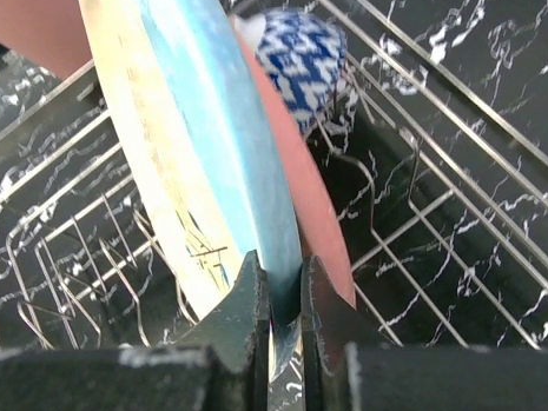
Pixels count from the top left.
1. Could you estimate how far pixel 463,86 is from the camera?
Approximately 33.0 centimeters.
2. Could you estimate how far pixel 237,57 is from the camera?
Approximately 11.6 centimeters.
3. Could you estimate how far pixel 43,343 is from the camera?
Approximately 37.9 centimeters.
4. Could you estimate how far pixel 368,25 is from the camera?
Approximately 38.0 centimeters.
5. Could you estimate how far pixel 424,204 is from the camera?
Approximately 31.7 centimeters.
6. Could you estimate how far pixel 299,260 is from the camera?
Approximately 12.6 centimeters.
